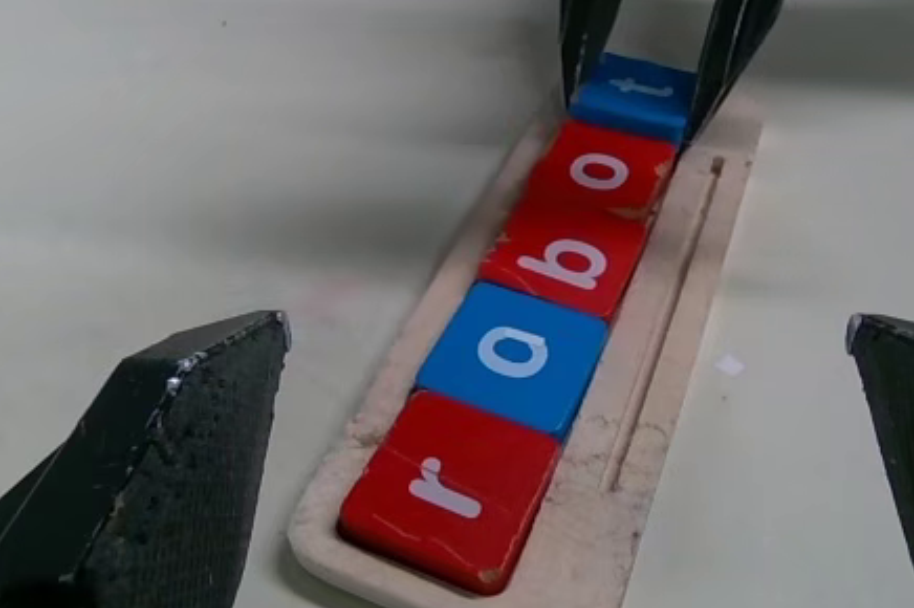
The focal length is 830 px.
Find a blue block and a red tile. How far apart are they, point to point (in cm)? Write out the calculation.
Blue block: pixel (516, 357), depth ≈ 17.2 cm
Red tile: pixel (445, 497), depth ≈ 14.9 cm
Offset across the image ≈ 2.7 cm
Depth offset = 17.2 - 14.9 = 2.3 cm
Total distance = √(offset across the image² + depth offset²) = √(2.7² + 2.3²) = 3.5 cm
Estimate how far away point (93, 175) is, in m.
0.223
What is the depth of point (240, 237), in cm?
20.7
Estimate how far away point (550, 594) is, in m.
0.142
